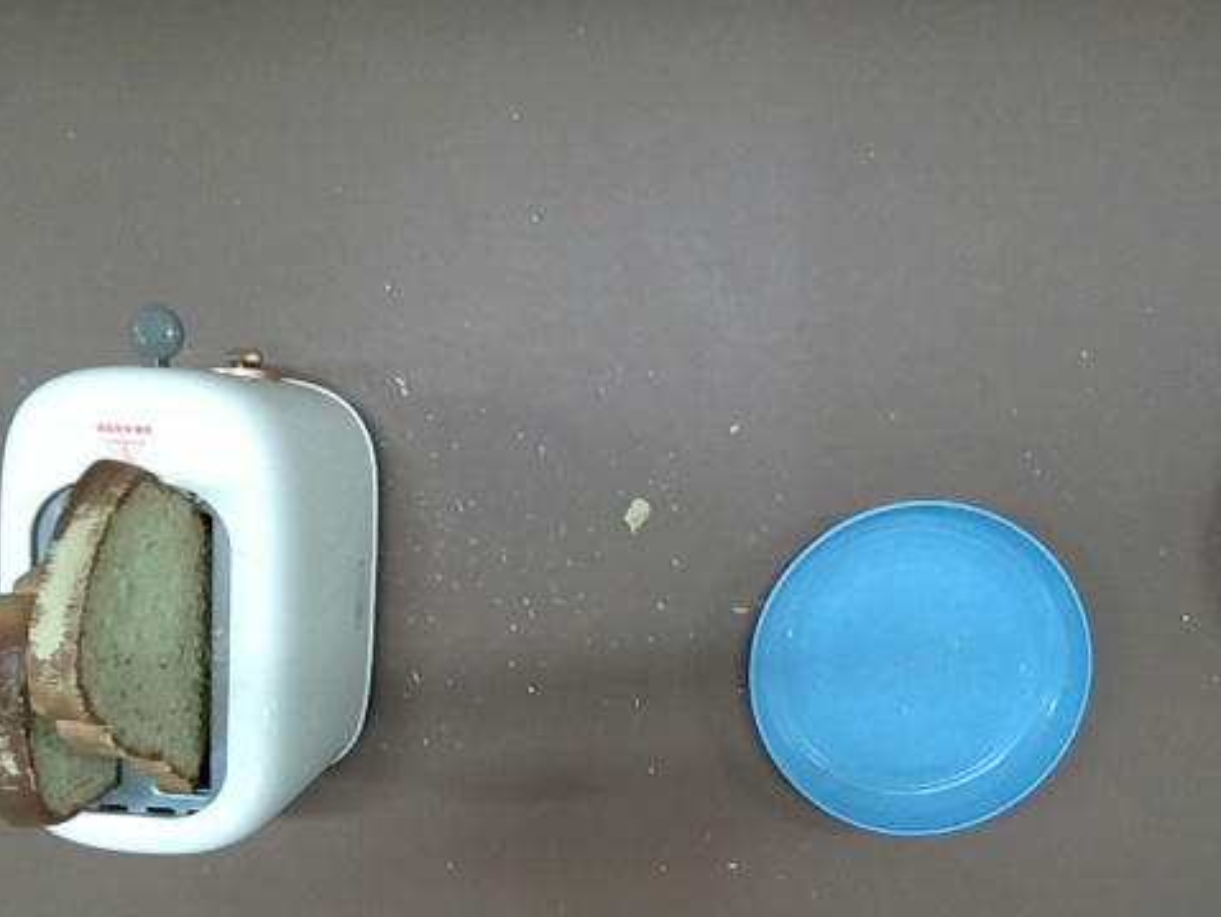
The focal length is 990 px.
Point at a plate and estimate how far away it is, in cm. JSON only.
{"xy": [923, 637], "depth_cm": 58.9}
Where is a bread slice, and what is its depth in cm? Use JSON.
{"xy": [123, 598], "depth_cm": 37.9}
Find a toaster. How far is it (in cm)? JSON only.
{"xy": [264, 445], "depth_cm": 43.6}
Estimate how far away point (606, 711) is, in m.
0.61
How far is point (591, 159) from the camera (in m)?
0.56
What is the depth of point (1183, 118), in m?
0.55
